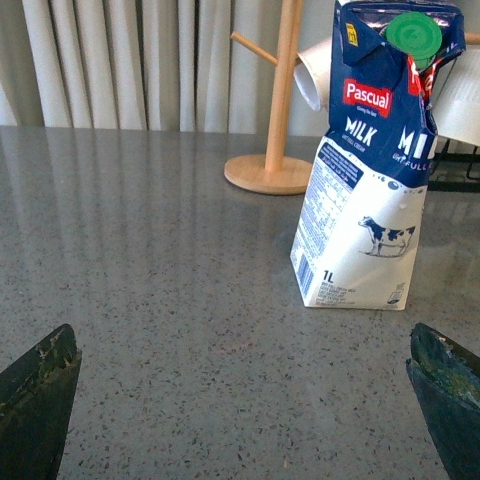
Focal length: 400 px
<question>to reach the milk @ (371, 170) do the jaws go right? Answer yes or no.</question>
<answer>Yes.</answer>
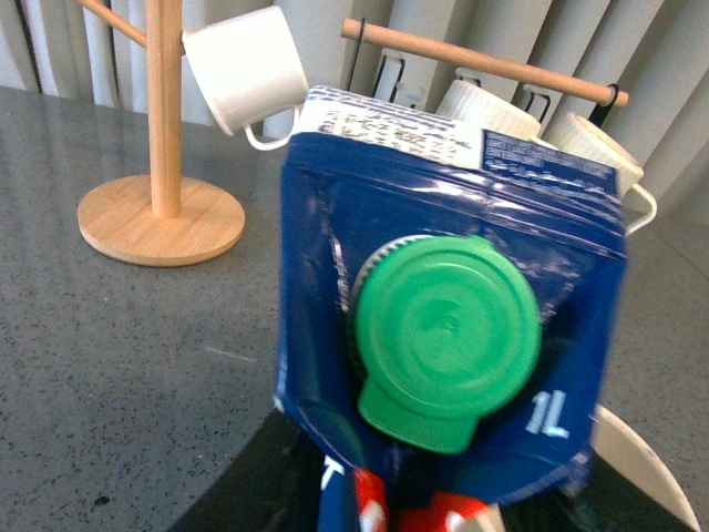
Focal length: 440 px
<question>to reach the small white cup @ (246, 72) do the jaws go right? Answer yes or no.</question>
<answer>No.</answer>
